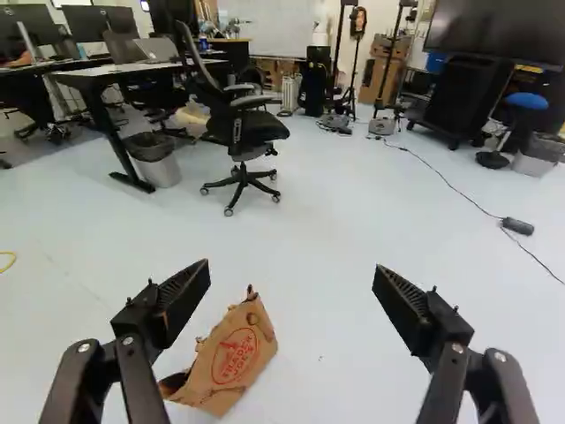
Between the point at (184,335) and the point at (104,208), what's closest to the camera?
The point at (184,335).

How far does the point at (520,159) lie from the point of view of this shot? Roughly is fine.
Its depth is about 7 feet.

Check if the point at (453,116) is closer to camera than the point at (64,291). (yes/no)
No.

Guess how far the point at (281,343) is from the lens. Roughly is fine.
Roughly 3 feet from the viewpoint.

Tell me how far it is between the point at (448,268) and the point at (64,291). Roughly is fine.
Looks like 7 feet.

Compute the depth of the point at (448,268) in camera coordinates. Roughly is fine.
The depth is 4 feet.

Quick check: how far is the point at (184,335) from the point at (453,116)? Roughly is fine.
~11 feet

